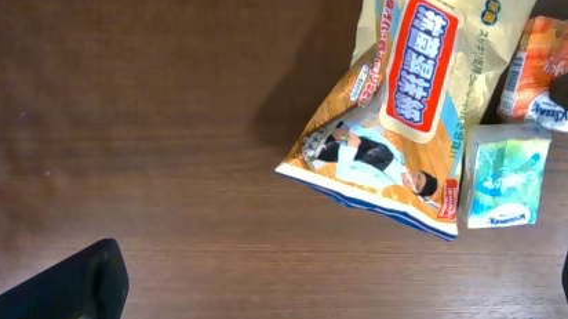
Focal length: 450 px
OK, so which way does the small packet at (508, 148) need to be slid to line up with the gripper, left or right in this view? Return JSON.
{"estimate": "left"}
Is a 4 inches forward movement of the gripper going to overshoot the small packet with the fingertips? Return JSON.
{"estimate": false}
